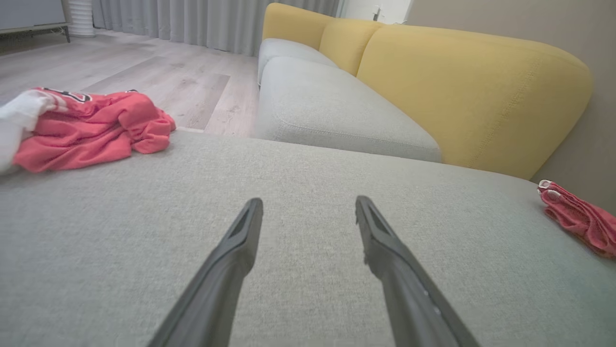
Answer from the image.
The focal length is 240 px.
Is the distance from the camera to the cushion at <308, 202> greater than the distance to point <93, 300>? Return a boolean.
true

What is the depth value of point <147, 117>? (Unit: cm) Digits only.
30.7

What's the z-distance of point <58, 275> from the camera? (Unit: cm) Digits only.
16.0

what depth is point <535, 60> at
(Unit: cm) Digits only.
57.8

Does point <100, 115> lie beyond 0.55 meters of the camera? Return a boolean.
false

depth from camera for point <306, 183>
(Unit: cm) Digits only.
31.1

